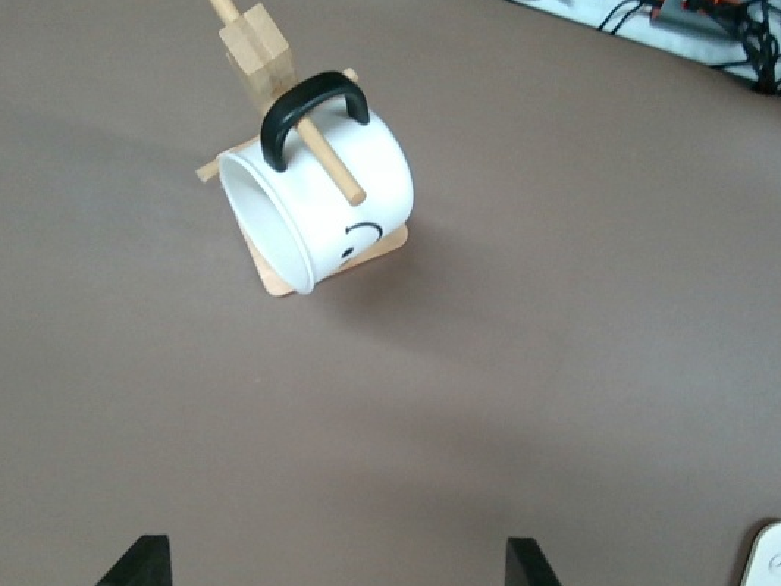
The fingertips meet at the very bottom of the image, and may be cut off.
<question>Give the depth of the cup seen at column 303, row 225 relative to the camera.
(1) 45.5 cm (2) 31.2 cm</question>
<answer>(2) 31.2 cm</answer>
<question>How far off is the handle seen at column 329, row 85 from the fingertips in each gripper direction?
(1) 1.3 cm left, then 18.6 cm down, then 14.0 cm forward (2) 1.3 cm left, then 18.6 cm up, then 14.0 cm forward</question>
<answer>(2) 1.3 cm left, then 18.6 cm up, then 14.0 cm forward</answer>
<question>Should the arm shift up or down, in the image from its camera, to be aimed at the cup seen at column 303, row 225?
(1) up (2) down</question>
<answer>(1) up</answer>
